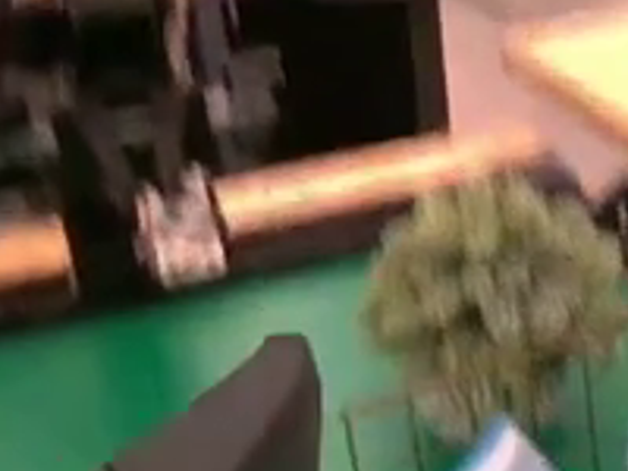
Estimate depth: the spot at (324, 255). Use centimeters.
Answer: About 82 centimeters.
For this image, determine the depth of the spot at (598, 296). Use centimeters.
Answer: About 53 centimeters.
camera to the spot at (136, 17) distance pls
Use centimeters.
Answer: About 61 centimeters.
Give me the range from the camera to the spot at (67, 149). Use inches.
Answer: About 24 inches.
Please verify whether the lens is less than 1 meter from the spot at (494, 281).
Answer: Yes.
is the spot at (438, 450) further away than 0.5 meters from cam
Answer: Yes.
